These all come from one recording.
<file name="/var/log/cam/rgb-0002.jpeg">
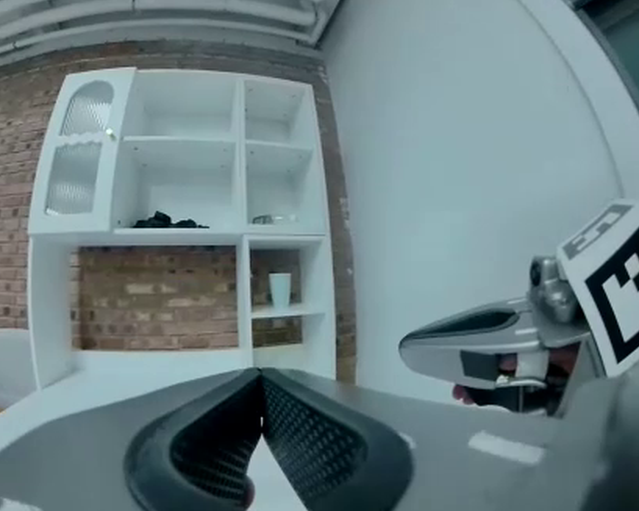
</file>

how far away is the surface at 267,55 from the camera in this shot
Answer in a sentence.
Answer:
In camera coordinates, the surface at 267,55 has a depth of 126.6 cm.
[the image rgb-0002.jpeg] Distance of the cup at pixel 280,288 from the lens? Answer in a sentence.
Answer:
The distance from the camera to the cup at pixel 280,288 comes out to 83.4 cm.
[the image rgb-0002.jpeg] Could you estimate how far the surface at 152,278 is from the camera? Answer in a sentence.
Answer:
As far as I can tell, the surface at 152,278 is 83.6 cm from the camera.
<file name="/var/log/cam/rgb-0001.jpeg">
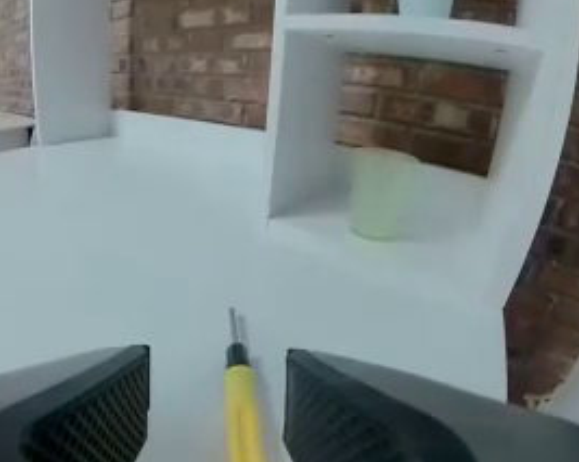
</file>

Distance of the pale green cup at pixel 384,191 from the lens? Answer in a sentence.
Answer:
The depth at the pale green cup at pixel 384,191 is 38.7 cm.
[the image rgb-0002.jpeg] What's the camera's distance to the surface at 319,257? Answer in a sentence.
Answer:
Along the camera's viewing axis, the surface at 319,257 is 86.7 cm out.
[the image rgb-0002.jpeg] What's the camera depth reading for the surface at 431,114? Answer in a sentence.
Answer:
The distance from the camera to the surface at 431,114 comes out to 82.0 cm.
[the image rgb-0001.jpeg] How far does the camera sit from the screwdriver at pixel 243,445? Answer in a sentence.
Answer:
In camera coordinates, the screwdriver at pixel 243,445 has a depth of 16.8 cm.
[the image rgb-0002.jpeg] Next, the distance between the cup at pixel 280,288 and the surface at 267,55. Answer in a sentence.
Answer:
The estimated distance from the surface at 267,55 to the cup at pixel 280,288 is 151.8 cm.
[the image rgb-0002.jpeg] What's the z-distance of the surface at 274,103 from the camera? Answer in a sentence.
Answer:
Relative to the camera, the surface at 274,103 sits at a depth of 97.2 cm.
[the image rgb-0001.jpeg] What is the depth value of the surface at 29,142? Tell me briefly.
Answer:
The depth of the surface at 29,142 is 112.9 cm.
